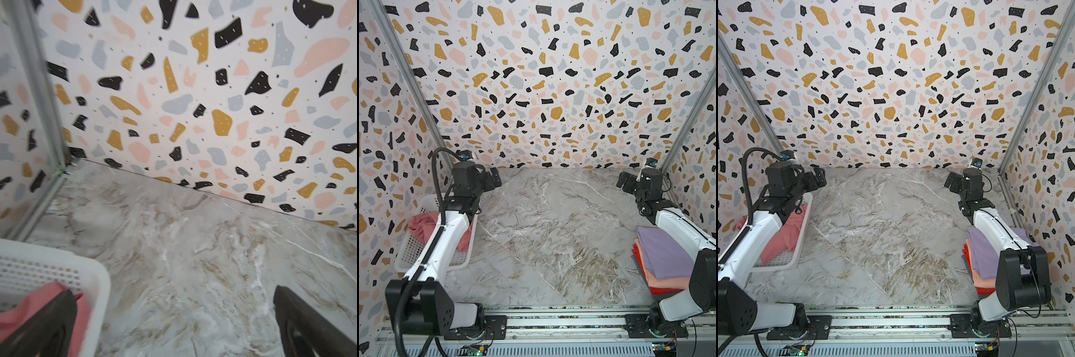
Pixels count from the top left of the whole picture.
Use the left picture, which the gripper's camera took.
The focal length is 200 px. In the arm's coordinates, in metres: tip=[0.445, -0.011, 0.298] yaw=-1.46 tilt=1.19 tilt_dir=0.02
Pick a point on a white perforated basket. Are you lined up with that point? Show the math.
White perforated basket: pixel (16, 265)
Where the gripper would land, going straight down: (133, 352)
Error right in the image ≈ -0.178 m
Error up in the image ≈ 0.086 m
Image right, in the arm's axes = (cos(yaw), sin(yaw)) = (cos(-1.46), sin(-1.46)) = (0.111, -0.994)
Image up, in the arm's axes = (-sin(yaw), cos(yaw)) = (0.994, 0.111)
Move = error right × image right + error up × image up = -0.178 × (0.111, -0.994) + 0.086 × (0.994, 0.111) = (0.066, 0.186) m
Target = tip + move = (0.445, -0.011) + (0.066, 0.186) = (0.511, 0.175) m
Distance to move = √(0.066² + 0.186²) = 0.197 m
Lined up (within 0.02 m)? 0.197 ≥ 0.02, so no
